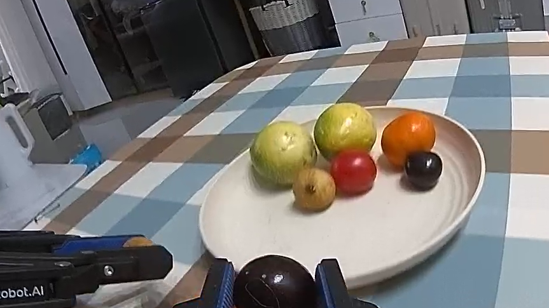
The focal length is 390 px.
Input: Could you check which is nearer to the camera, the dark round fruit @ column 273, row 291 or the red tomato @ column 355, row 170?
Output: dark round fruit
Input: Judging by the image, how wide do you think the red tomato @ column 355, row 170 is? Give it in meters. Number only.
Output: 0.033
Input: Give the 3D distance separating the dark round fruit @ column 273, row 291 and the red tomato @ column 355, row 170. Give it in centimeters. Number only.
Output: 17.0
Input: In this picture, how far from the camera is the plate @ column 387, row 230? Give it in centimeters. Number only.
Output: 24.1
